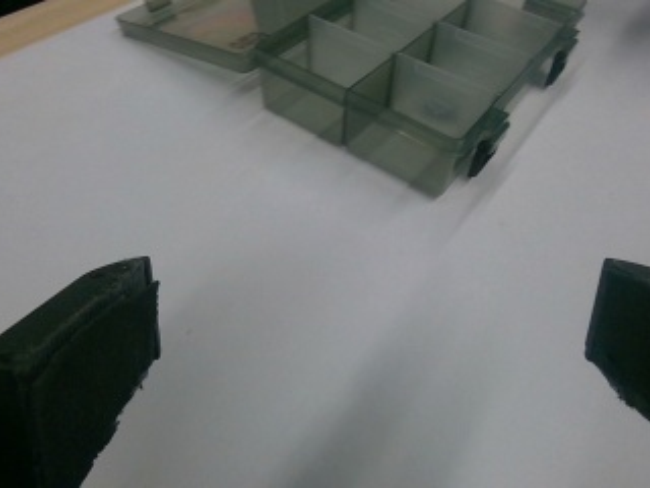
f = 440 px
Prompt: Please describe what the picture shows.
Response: An open, translucent greenish box with divided compartments rests on a white surface, with two dark gripper fingers visible at the left and right edges.

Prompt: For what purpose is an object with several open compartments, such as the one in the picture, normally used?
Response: Sorting and storing small items

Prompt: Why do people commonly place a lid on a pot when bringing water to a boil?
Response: A lid traps heat, so the water boils more quickly.

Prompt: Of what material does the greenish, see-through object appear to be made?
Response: Translucent plastic

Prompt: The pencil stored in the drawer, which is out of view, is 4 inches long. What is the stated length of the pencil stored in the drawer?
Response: 4 inches

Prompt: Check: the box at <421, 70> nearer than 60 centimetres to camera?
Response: yes

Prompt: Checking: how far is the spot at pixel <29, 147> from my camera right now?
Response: I'd say 25.7 centimetres.

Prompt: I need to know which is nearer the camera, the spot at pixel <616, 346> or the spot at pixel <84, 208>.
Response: It looks like the spot at pixel <616, 346> is nearer.

